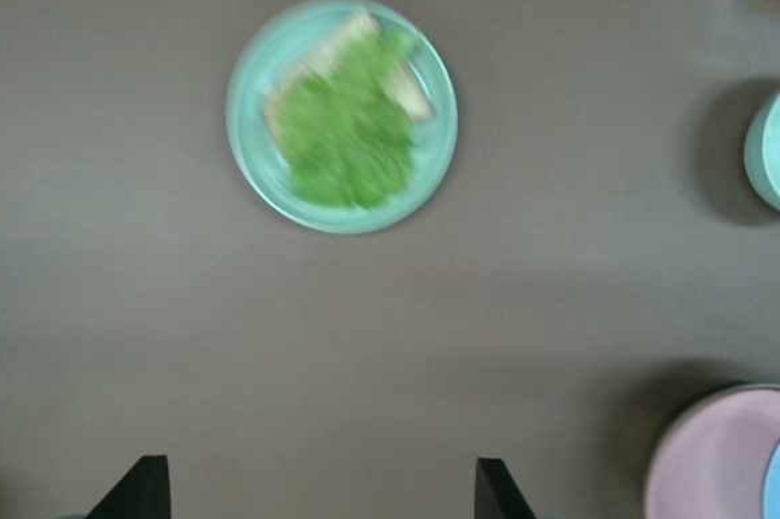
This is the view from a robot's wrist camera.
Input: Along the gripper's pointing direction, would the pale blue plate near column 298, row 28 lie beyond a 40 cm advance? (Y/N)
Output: N
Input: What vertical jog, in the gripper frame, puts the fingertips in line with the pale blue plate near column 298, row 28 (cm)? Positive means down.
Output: -26.5
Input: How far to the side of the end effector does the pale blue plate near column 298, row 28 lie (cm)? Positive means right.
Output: -3.9
